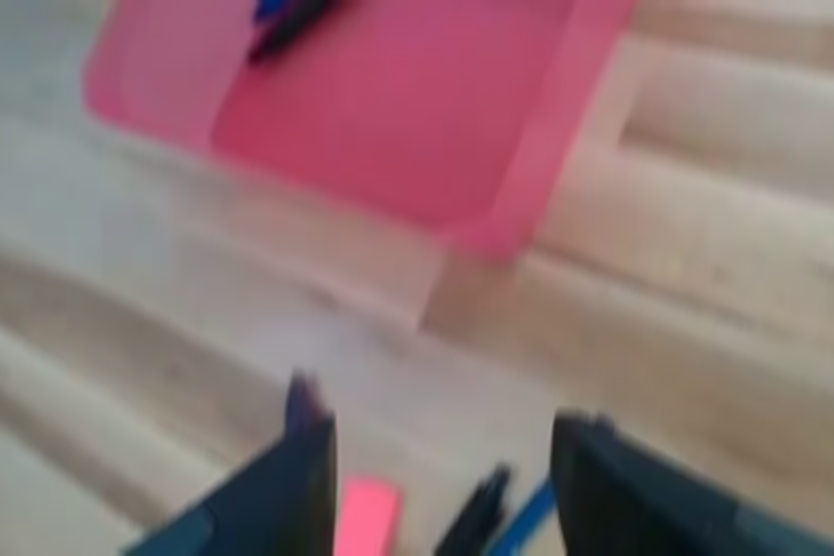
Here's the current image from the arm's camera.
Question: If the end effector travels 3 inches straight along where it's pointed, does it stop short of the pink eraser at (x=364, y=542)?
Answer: yes

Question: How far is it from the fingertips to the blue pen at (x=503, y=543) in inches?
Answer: ~6.0 inches

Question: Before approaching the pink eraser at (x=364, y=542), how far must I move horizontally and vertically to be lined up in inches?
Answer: 0.7 inches left / 4.5 inches down

